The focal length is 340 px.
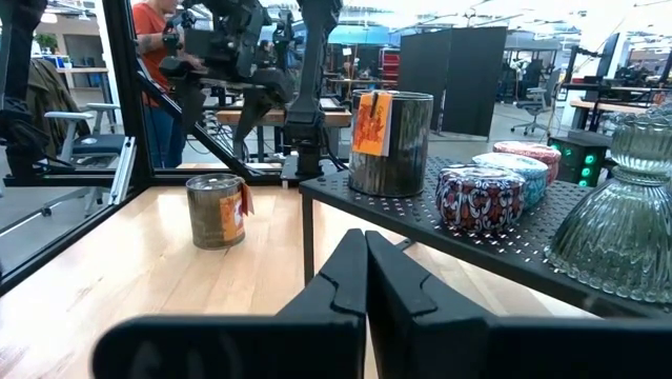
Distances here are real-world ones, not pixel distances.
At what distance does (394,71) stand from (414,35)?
415 mm

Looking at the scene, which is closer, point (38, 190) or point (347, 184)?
point (347, 184)

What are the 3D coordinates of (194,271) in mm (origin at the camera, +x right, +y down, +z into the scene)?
(-183, 105, 439)

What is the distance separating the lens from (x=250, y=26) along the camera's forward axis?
1.524 ft

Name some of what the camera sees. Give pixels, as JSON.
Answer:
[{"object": "person", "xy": [157, 42]}]

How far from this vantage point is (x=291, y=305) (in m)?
0.061

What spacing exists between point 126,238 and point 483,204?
0.508 metres

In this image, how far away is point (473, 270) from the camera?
0.454 m

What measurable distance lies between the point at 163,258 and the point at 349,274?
465 millimetres

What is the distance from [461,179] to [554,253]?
3.20 inches

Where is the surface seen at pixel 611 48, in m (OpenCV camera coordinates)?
(2.592, -1.321, 3.183)

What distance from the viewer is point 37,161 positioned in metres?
0.645

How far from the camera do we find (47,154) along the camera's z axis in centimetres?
68.4

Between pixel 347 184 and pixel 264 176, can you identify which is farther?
pixel 264 176

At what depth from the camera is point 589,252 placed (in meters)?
0.216

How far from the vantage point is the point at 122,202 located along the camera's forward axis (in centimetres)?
64.8

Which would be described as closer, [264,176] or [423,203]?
[423,203]

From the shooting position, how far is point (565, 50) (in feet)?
11.517
